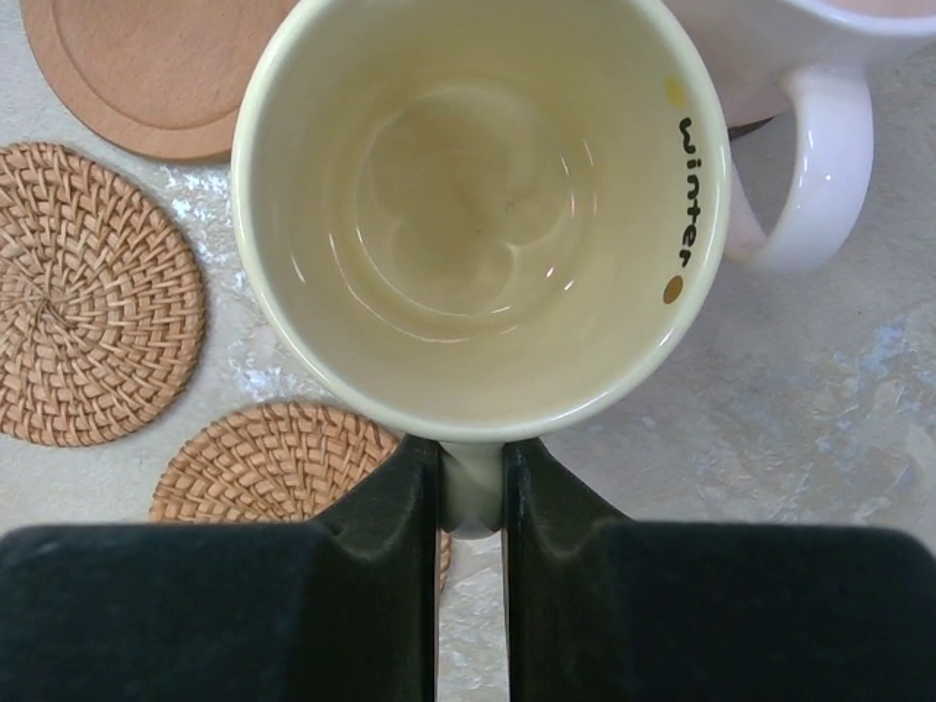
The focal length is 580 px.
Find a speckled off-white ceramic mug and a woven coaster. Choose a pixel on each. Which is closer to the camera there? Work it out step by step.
Speckled off-white ceramic mug: pixel (478, 189), depth: about 15.5 cm
Woven coaster: pixel (103, 303), depth: about 18.8 cm
Compare the depths: 15.5 < 18.8
Answer: speckled off-white ceramic mug
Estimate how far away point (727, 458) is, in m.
0.21
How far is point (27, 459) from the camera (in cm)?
20.1
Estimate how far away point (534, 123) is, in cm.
13.5
